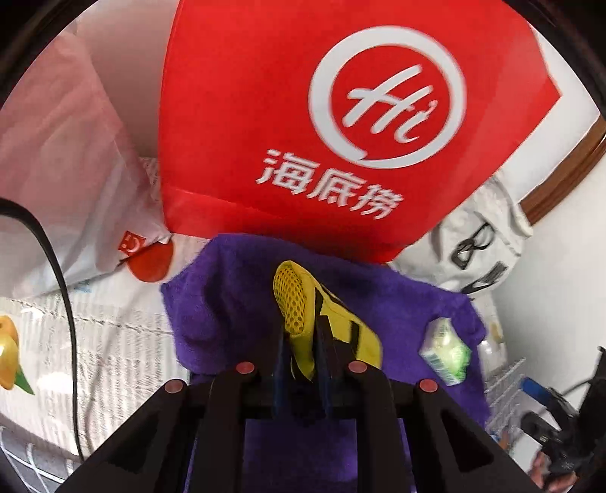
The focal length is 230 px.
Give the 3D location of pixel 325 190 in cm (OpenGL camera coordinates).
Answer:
(1.7, 4.6, -14.1)

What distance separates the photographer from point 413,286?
22.0 centimetres

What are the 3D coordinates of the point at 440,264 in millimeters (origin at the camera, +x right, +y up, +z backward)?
(158, -1, -226)

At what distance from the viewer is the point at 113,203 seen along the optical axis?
11.4 cm

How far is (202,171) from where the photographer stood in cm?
12.5

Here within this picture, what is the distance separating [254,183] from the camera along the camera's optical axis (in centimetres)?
13.5

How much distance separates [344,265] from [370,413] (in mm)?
143

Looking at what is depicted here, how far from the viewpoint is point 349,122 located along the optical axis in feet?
0.324

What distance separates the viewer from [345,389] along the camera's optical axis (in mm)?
69

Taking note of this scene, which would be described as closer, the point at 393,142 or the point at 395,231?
the point at 393,142

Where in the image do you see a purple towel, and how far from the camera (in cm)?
[227,296], 15.1 cm

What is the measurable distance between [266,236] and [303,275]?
56mm

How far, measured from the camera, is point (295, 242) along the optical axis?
18.7 cm

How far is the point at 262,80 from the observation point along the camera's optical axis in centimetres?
7.9

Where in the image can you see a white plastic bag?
(64, 182)

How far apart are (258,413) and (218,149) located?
125mm

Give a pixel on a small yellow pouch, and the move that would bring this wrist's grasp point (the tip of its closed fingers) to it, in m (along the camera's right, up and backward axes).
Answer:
(303, 315), offset (0.002, 0.009, 0.015)

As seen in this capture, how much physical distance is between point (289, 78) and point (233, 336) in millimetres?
150

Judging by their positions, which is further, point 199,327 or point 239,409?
point 199,327
